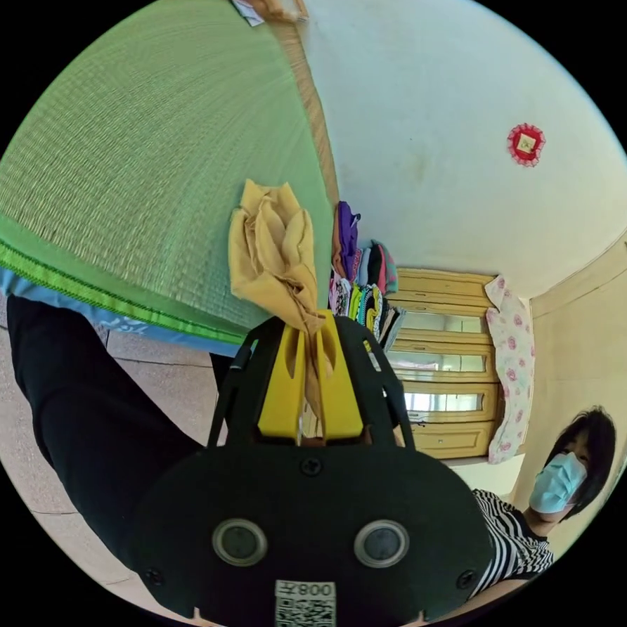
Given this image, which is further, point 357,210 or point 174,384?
point 357,210

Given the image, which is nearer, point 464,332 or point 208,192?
point 208,192

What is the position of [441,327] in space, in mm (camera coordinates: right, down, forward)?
(1589, 170, 2153)

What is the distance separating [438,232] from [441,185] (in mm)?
605

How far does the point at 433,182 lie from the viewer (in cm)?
110.4

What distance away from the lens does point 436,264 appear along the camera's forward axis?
2169 millimetres

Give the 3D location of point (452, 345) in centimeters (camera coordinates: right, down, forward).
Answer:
(171.5, 38.4, 207.7)

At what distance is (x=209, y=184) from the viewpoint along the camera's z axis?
23.4 cm

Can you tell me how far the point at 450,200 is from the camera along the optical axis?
3.997 feet

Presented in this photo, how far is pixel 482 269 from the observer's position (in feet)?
6.610

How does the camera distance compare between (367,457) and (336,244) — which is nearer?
(367,457)

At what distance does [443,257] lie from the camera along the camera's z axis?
2005 millimetres

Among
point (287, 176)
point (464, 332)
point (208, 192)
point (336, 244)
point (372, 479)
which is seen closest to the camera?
point (372, 479)

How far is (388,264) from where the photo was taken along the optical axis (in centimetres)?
189.0

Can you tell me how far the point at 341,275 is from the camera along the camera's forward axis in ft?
4.497

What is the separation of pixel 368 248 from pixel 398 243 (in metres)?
0.337

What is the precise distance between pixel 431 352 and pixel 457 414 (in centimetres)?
88.2

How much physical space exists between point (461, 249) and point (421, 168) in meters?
1.223

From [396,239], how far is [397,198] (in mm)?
566

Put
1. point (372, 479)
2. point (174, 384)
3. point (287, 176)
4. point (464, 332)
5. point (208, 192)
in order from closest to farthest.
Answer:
point (372, 479) < point (208, 192) < point (287, 176) < point (174, 384) < point (464, 332)

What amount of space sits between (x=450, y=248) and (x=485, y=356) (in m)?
1.452

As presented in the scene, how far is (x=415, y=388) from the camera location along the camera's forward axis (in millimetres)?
2076

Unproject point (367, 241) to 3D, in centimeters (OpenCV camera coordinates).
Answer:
(56.7, -76.0, 197.1)
